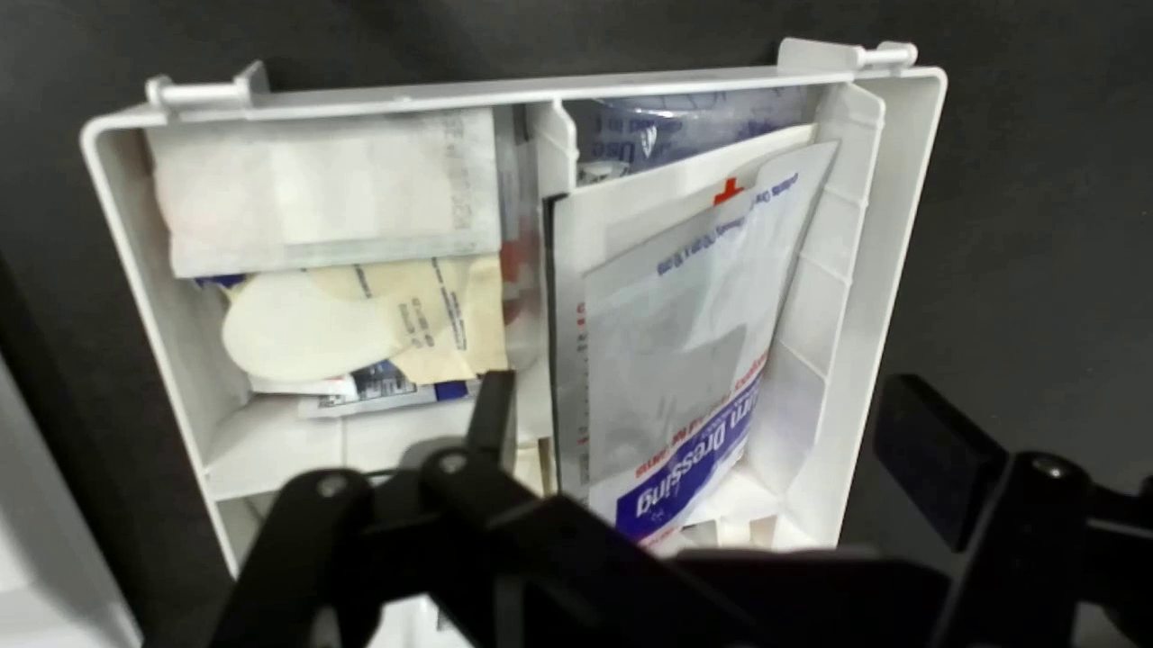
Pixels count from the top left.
- Looking at the whitish packet at (324, 193), how wide is it?
- 1.4in
- how long is the thing, the whitish packet at (324, 193)
- 3.3in
- How long is the cream packet at (459, 316), as best you can tell?
- 3.1in
- For this image, determine the depth of the white packet at (667, 388).
- 8.1in
- The dark counter at (1036, 181) is how far from the camera?
- 11.0in
- From the camera, how far is the cream packet at (459, 316)?
- 7.6in
